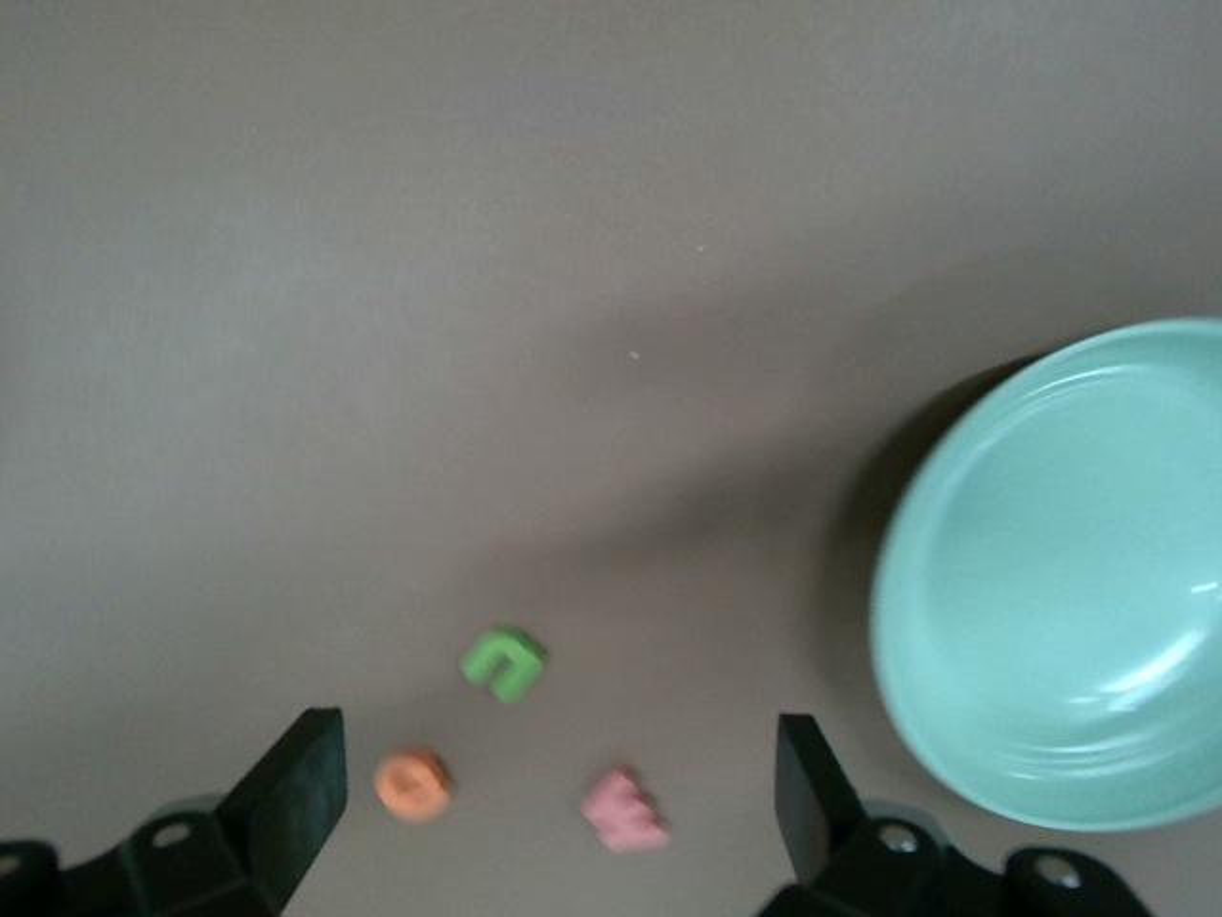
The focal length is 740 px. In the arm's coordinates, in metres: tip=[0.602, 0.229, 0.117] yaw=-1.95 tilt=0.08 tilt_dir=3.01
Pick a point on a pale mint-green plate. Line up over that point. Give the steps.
Pale mint-green plate: at (1058, 593)
Where the gripper would land: (577, 556)
Offset right in the image ≈ 0.187 m
Offset up in the image ≈ -0.018 m
Image right, in the arm's axes = (cos(yaw), sin(yaw)) = (cos(-1.95), sin(-1.95)) = (-0.370, -0.929)
Image up, in the arm's axes = (-sin(yaw), cos(yaw)) = (0.929, -0.370)
Move = offset right × image right + offset up × image up = 0.187 × (-0.370, -0.929) + (-0.018) × (0.929, -0.370) = (-0.086, -0.167) m
Target = tip + move = (0.602, 0.229) + (-0.086, -0.167) = (0.516, 0.062) m
Length of the move = √((-0.086)² + (-0.167)²) = 0.188 m
Lined up before the move (within 0.02 m)? 0.188 ≥ 0.02, so no
